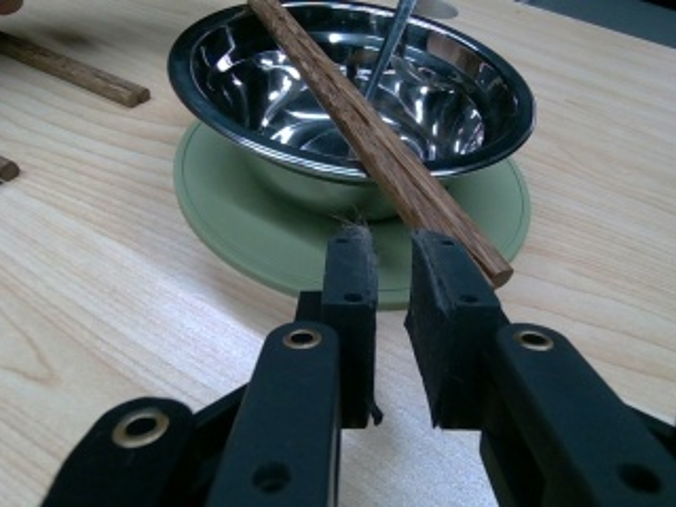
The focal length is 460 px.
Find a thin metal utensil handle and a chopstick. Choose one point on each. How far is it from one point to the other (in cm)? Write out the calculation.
Thin metal utensil handle: at (385, 58), depth ~ 21.1 cm
Chopstick: at (429, 210), depth ~ 9.9 cm
Offset in the image plane ~ 8.1 cm
Depth offset = 21.1 - 9.9 = 11.2 cm
Straight-line distance = sqrt(offset in the image plane**2 + depth offset**2) = sqrt(8.1**2 + 11.2**2) = 13.8 cm
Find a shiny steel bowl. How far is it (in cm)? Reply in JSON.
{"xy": [453, 100], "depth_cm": 20.8}
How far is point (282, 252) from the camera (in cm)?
17.1
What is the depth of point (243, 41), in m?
0.194
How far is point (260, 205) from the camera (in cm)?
18.5
